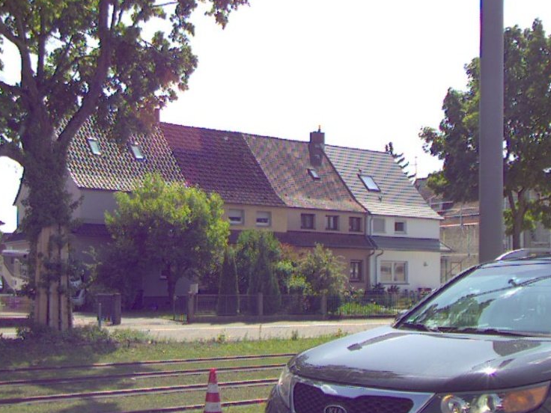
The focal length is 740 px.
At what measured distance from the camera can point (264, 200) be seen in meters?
42.1

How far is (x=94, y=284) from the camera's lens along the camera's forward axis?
103ft

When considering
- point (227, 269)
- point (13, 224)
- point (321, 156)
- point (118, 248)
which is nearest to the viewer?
point (13, 224)

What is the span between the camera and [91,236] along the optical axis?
115 ft

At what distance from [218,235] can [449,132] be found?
11.4 metres

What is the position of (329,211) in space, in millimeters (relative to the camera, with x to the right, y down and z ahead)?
(3130, 330, 45915)

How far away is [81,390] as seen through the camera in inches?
362

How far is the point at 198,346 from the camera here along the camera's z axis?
14928mm

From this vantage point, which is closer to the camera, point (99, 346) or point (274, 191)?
point (99, 346)

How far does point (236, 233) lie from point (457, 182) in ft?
33.8

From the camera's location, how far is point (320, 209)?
44.8 meters

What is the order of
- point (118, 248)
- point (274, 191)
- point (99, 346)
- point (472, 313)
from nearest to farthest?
point (472, 313)
point (99, 346)
point (118, 248)
point (274, 191)

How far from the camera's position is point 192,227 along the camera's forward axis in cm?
3381

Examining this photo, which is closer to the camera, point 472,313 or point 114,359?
point 472,313

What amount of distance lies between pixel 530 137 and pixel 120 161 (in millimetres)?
20832

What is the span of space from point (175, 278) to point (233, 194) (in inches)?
238

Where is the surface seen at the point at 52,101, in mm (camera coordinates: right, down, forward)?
(-5976, -2721, 19338)

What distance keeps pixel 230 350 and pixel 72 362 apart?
3.49 meters

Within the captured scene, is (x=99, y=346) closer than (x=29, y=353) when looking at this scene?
No

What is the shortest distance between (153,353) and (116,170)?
24.8m

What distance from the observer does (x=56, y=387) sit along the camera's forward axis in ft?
31.8

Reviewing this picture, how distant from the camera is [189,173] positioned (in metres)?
40.5

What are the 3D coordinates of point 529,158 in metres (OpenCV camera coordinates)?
(7.79, -1.39, 24.72)
